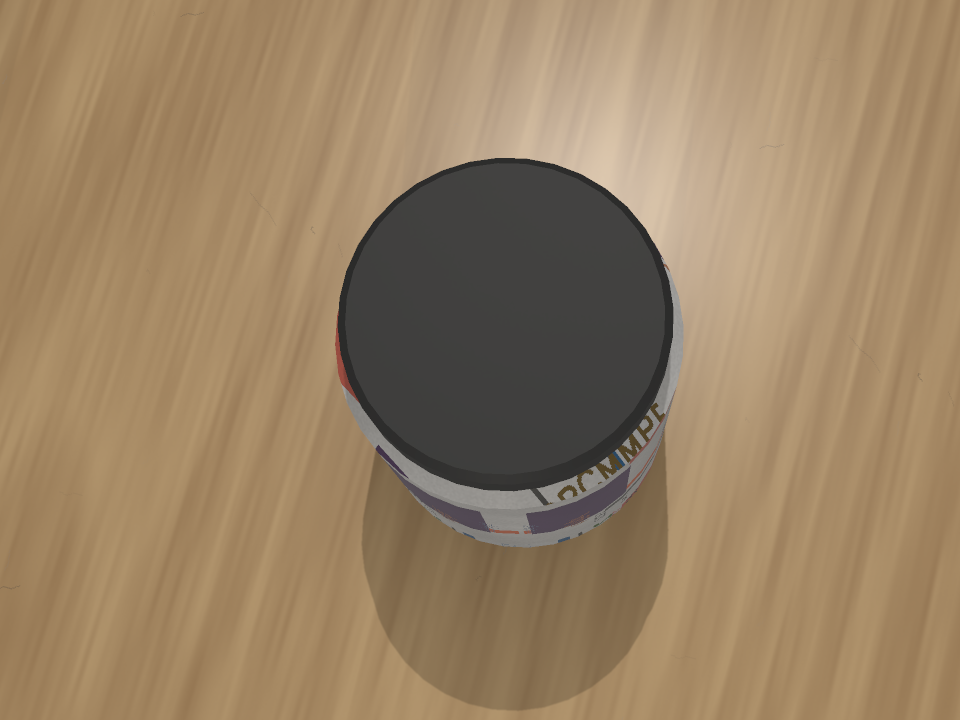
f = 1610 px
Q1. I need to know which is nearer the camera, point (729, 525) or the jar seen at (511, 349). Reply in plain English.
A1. Pretty sure it's the jar seen at (511, 349).

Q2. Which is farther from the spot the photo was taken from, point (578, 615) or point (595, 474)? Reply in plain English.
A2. It's point (578, 615).

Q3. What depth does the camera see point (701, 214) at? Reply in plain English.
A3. That's 19.1 inches.

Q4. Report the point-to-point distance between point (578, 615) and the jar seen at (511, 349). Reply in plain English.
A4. Roughly 5.1 inches in a straight line.

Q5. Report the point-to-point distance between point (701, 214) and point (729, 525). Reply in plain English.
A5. roughly 3.7 inches

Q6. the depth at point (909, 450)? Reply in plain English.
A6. I'd estimate 18.3 inches.

